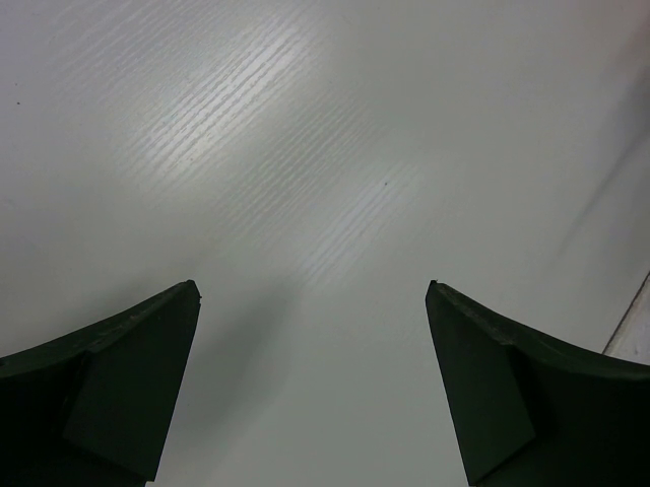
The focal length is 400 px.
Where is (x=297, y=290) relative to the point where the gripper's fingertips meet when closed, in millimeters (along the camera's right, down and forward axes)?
(-12, 8, 80)

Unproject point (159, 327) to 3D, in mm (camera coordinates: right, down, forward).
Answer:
(-50, 25, 117)

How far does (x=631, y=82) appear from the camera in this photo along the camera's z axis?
37.2cm

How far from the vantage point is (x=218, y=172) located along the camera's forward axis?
0.658ft

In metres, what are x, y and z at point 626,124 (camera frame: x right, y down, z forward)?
(0.284, -0.115, 0.377)

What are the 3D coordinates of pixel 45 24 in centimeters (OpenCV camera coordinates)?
(-11.5, -8.9, 16.1)

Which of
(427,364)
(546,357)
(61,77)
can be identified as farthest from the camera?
(427,364)

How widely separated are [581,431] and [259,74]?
0.200 metres

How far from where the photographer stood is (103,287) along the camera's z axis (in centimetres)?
18.1

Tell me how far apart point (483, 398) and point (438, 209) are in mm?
190

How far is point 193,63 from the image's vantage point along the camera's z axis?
18.9cm

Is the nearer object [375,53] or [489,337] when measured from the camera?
[489,337]

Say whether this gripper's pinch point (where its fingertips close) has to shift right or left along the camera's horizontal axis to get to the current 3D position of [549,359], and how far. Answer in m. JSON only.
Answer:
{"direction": "right", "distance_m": 0.049}

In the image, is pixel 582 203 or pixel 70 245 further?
pixel 582 203

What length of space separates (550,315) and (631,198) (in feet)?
0.521

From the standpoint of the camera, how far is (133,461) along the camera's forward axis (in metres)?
0.101

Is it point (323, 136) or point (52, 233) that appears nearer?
point (52, 233)

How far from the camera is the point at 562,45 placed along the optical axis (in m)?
0.317

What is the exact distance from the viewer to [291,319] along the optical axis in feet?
0.754

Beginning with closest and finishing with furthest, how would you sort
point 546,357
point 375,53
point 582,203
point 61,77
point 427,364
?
point 546,357 < point 61,77 < point 375,53 < point 427,364 < point 582,203

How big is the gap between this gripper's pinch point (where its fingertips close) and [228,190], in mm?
84

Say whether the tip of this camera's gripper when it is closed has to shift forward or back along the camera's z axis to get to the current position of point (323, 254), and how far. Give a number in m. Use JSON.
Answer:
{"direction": "forward", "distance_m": 0.086}

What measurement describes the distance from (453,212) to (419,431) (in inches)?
6.38

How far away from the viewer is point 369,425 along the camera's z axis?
0.876 ft

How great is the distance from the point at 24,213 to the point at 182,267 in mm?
68

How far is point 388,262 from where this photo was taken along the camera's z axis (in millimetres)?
259
